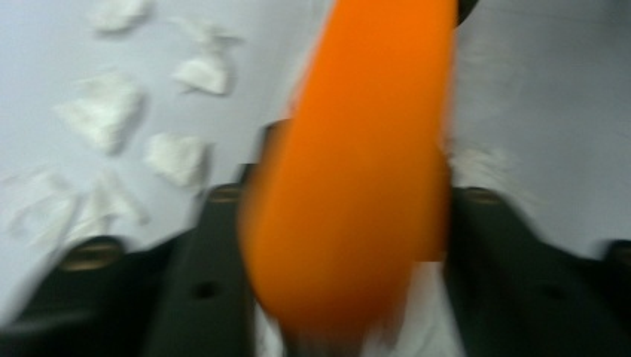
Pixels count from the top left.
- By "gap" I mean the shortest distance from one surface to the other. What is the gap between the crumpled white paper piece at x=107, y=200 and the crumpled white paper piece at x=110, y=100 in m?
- 0.013 m
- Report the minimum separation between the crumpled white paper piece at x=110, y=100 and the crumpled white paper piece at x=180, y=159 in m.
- 0.019 m
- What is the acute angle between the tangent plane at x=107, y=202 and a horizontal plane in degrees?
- 2°
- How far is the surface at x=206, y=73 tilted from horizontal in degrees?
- 4°
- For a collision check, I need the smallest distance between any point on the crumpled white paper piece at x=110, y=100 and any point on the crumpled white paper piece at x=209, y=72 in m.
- 0.023 m
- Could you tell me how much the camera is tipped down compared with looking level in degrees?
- 75°
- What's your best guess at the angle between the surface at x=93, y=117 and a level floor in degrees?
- 0°
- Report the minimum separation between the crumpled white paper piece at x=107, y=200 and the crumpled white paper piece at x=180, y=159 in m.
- 0.019 m
